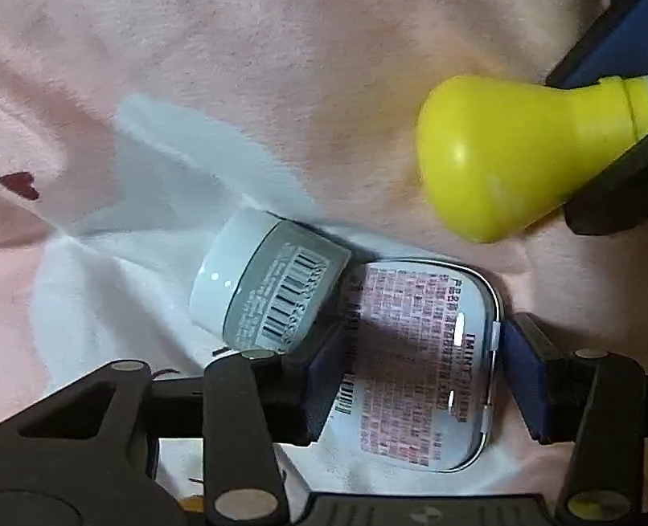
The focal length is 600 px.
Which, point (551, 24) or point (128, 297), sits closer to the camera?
point (551, 24)

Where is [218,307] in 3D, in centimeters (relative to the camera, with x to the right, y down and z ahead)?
(-2.8, 1.2, 15.8)

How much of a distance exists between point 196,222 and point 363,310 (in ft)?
0.183

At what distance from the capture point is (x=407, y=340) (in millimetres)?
147

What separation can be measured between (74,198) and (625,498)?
0.504 ft

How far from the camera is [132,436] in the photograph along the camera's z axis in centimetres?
8.2

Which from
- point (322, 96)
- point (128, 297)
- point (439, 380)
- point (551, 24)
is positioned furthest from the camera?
point (128, 297)

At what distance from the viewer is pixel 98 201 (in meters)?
0.164

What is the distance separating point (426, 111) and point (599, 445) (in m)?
0.075

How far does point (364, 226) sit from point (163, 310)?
3.04 inches

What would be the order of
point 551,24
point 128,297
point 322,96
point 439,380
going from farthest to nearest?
1. point 128,297
2. point 439,380
3. point 322,96
4. point 551,24

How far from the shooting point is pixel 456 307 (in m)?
0.143

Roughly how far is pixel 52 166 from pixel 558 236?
0.434 ft

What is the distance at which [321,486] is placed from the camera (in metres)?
0.177

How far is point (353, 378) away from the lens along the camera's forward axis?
15.2cm

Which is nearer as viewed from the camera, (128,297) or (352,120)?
(352,120)

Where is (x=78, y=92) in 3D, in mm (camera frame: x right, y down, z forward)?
(-66, -42, 144)

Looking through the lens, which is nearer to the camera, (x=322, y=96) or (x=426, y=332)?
(x=322, y=96)

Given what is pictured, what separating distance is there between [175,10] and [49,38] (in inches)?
1.67

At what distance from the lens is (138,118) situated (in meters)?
0.144

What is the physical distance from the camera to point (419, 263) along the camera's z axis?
0.149 meters

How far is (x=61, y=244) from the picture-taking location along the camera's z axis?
0.187 meters

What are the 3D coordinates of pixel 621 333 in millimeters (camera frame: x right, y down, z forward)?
(70, 18, 130)
